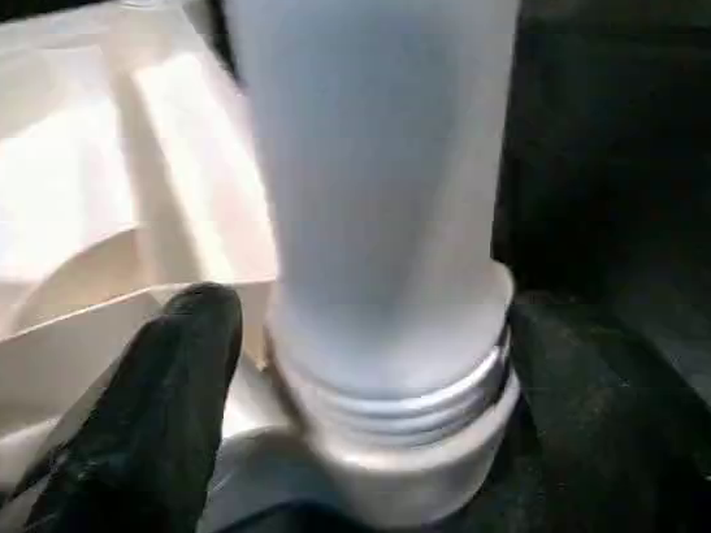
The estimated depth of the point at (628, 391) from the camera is 60 millimetres.
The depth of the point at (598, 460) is 64 millimetres.
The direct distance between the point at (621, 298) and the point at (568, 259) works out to 26 millimetres.
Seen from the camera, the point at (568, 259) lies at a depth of 204 millimetres.
